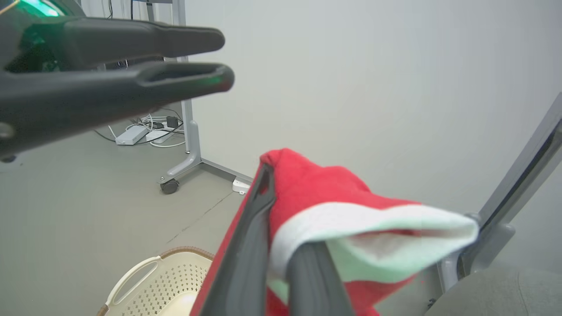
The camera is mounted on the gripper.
Does the camera see the spot at pixel 430,272 from a shorter distance than the cream basket located at 162,280?
no
The spot at pixel 463,303 is how far from the camera?
316 millimetres
The spot at pixel 478,54 closer than the spot at pixel 194,108?
yes
Say how much deeper the spot at pixel 429,288 sits than the spot at pixel 451,43.
174 millimetres
Estimate the distance between the camera and the spot at pixel 340,37.
511 millimetres
How far from the cream basket located at 162,280 is the spot at pixel 340,37?
690 millimetres
